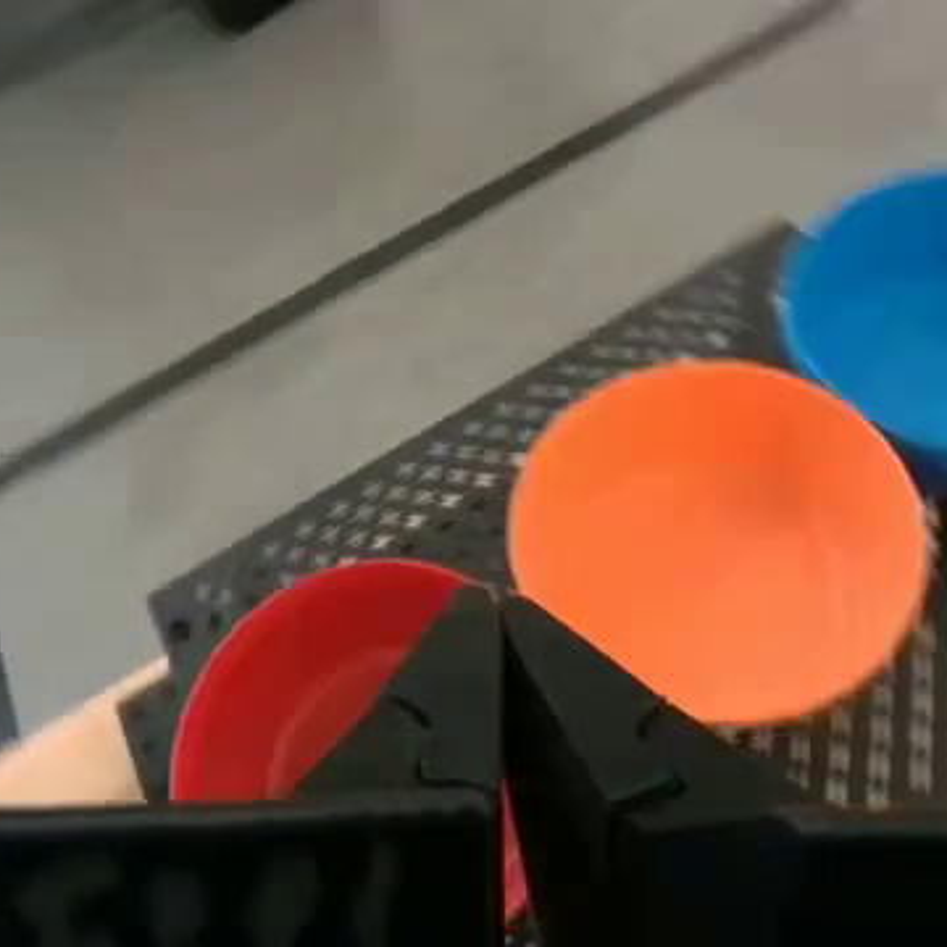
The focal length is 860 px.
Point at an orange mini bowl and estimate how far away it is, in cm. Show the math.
Location: (716, 509)
Endpoints: (569, 411), (892, 655)
Span in the image = √((892 − 569)² + (655 − 411)²) = 405 px
Actual span ≈ 11.9 cm
Depth = focal length × actual span ÷ span in the image = 860 × 11.9 ÷ 405 = 25.3 cm
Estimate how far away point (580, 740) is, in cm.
6.9
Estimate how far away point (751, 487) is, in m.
0.276
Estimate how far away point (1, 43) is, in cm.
270.7
